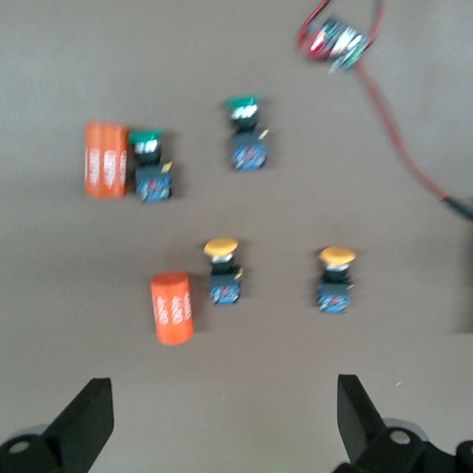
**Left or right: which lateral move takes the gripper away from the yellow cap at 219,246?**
right

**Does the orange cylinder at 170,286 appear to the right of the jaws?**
no

